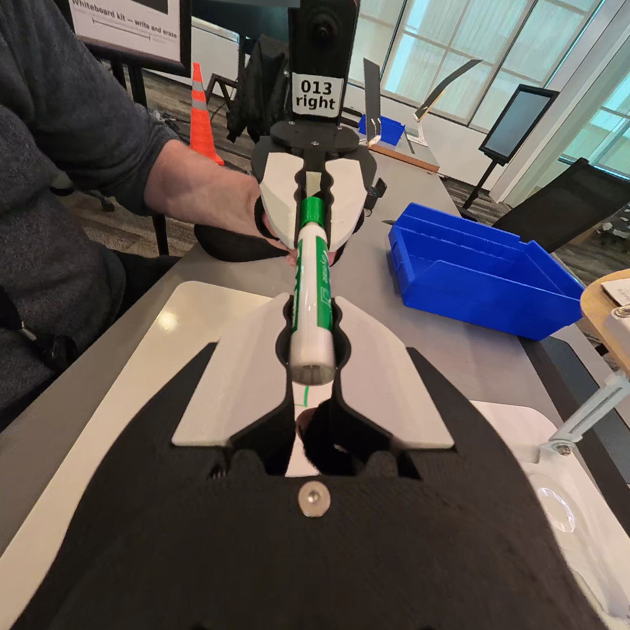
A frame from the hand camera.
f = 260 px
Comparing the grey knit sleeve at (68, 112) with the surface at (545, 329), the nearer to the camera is the grey knit sleeve at (68, 112).
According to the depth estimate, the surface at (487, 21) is 135.8 inches from the camera.
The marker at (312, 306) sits 4.2 inches from the camera.
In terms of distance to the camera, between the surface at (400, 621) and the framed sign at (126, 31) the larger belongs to the framed sign at (126, 31).
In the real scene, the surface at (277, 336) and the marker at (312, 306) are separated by 0.8 inches, point to point.
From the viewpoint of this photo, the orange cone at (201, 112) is 90.9 inches away.
